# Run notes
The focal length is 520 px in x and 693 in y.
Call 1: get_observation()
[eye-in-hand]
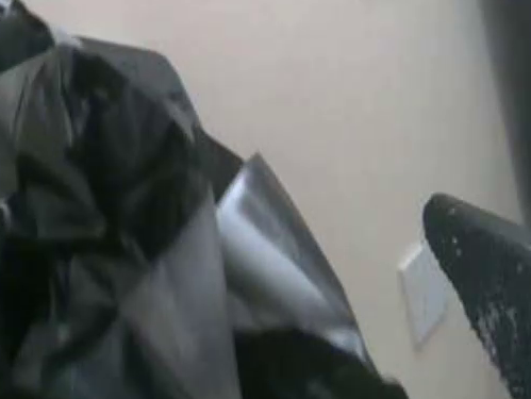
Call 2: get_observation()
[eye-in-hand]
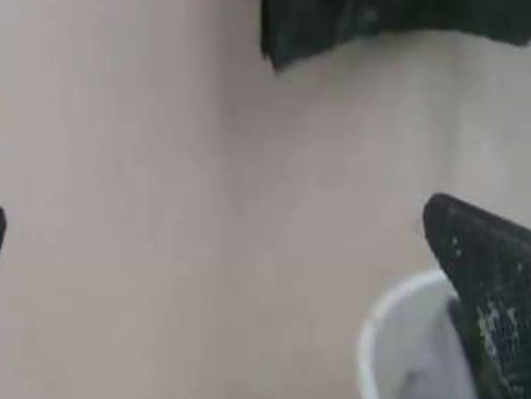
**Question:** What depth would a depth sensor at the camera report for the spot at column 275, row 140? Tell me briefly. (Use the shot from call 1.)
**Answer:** 56.2 cm.

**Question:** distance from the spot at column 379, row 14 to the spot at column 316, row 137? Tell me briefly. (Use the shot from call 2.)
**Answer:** The distance is about 10.2 cm.

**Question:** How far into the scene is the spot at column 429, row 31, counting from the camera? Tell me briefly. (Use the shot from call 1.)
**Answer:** Roughly 74.4 cm from the viewpoint.

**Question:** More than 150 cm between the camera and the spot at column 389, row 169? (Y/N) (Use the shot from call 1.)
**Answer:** N

